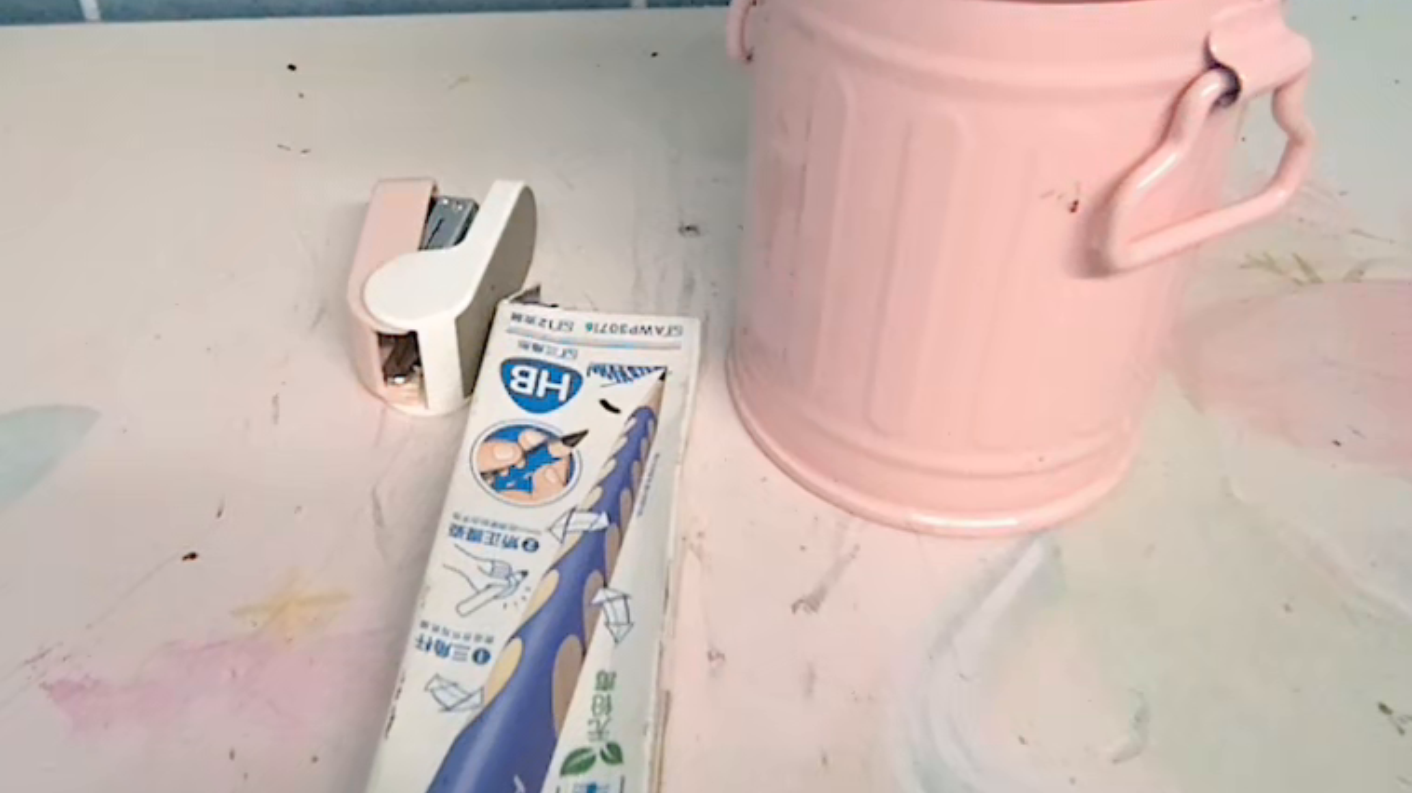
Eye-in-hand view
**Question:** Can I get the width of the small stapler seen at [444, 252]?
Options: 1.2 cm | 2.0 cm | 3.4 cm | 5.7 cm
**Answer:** 3.4 cm

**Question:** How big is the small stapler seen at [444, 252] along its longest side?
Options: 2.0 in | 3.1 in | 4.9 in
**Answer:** 2.0 in

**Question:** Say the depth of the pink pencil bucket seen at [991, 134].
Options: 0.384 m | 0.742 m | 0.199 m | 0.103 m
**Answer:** 0.199 m

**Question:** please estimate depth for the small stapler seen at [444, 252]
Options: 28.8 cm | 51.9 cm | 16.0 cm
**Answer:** 28.8 cm

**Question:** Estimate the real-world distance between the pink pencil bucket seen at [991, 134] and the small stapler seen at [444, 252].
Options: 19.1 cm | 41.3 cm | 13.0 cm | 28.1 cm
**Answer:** 13.0 cm

